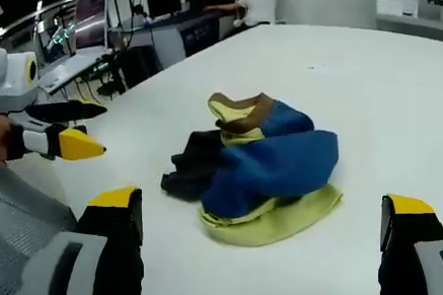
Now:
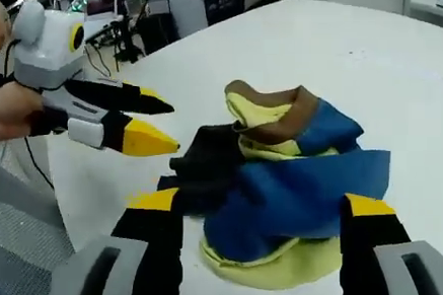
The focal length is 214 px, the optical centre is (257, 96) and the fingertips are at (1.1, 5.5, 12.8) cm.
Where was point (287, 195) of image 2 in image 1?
[258, 165]
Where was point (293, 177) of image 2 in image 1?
[260, 152]
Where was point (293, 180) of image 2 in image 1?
[260, 154]
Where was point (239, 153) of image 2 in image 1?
[221, 144]
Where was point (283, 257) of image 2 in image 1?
[263, 217]
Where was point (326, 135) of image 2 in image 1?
[282, 123]
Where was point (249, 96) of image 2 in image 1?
[226, 103]
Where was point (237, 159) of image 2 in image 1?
[221, 151]
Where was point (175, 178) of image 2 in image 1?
[175, 173]
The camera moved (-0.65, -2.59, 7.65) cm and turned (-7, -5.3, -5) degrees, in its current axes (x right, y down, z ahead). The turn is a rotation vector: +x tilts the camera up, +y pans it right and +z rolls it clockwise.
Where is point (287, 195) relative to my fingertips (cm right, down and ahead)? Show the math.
In image 1: (258, 165)
Lens distortion: too large to triangulate
Estimated depth ≈ 12.6 cm
Right of the camera ≈ 1.9 cm
Down from the camera ≈ 6.4 cm
From the fingertips = (right, down, depth) - fingertips = (1.9, 6.4, 12.6) - (1.1, 5.5, 12.8) = (0.8, 0.9, -0.2) cm
Is that point where the fingertips would close? yes
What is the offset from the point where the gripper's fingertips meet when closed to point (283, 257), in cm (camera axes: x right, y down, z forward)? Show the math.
In image 1: (263, 217)
Lens distortion: too large to triangulate
Estimated depth ≈ 13.7 cm
Right of the camera ≈ 2.1 cm
Down from the camera ≈ 13.2 cm
From the fingertips = (right, down, depth) - fingertips = (2.1, 13.2, 13.7) - (1.1, 5.5, 12.8) = (1.0, 7.7, 0.9) cm
Is that point where the fingertips would close? no
